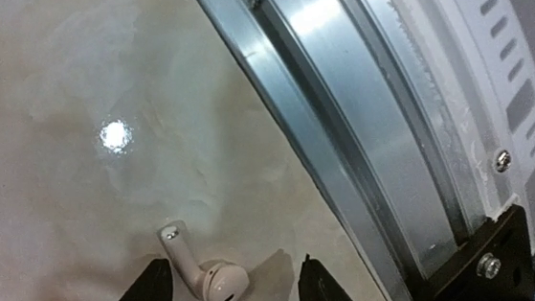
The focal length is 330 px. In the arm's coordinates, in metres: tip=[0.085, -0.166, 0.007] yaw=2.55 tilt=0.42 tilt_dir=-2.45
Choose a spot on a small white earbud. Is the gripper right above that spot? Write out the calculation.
Small white earbud: pixel (219, 285)
Spot straight below the gripper: (233, 266)
Error right in the picture: about -0.005 m
Error up in the picture: about -0.007 m
Picture right, in the arm's axes = (cos(yaw), sin(yaw)) = (cos(2.55), sin(2.55)) = (-0.830, 0.558)
Picture up, in the arm's axes = (-sin(yaw), cos(yaw)) = (-0.558, -0.830)
Move = error right * picture right + error up * picture up = -0.005 * (-0.830, 0.558) + (-0.007) * (-0.558, -0.830) = (0.008, 0.003) m
Target = tip + move = (0.085, -0.166) + (0.008, 0.003) = (0.093, -0.163) m
Distance to move = sqrt(0.008^2 + 0.003^2) = 0.009 m
Lined up (within 0.02 m)? 0.009 < 0.02, so yes
